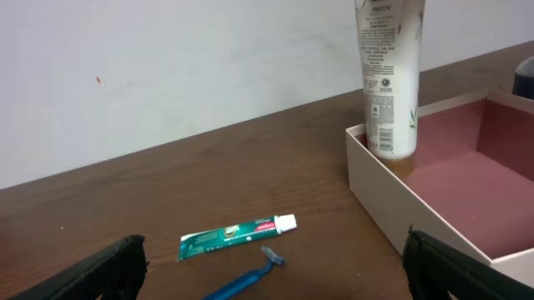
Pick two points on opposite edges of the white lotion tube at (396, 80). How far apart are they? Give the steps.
True size ≈ 4.8 cm
Opposite edges: (363, 80), (419, 80)
Apparent size = 419 - 363 = 56 px
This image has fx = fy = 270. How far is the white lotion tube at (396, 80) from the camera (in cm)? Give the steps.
Distance from the camera = focal length * true size / apparent size = 270 * 4.8 / 56 = 23.1 cm
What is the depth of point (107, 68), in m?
0.512
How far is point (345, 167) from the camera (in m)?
0.404
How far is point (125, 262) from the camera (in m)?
0.082
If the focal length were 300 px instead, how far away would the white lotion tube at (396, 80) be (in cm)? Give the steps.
Distance from the camera = focal length * true size / apparent size = 300 * 4.8 / 56 = 25.7 cm
